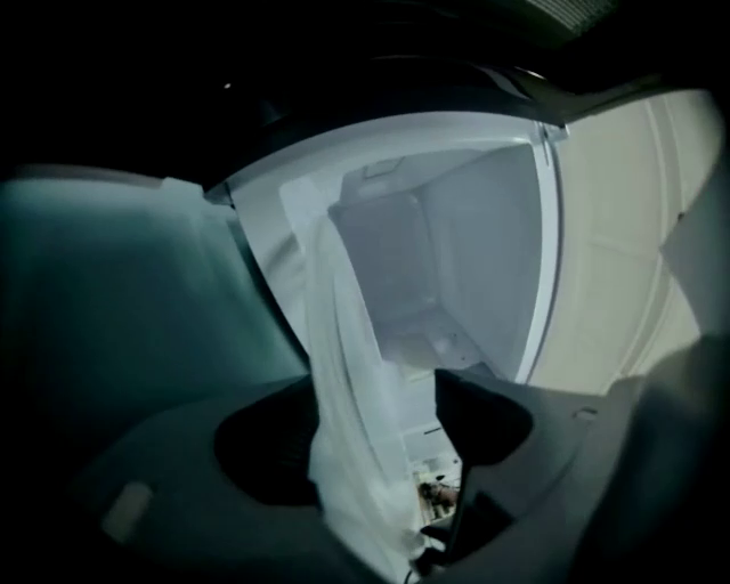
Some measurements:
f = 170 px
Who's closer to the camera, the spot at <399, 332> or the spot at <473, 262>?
The spot at <473, 262>
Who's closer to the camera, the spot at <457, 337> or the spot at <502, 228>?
The spot at <502, 228>
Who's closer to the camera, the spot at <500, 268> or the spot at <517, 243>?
The spot at <517, 243>
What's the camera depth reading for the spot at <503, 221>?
14 cm
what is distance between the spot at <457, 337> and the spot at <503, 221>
23 cm
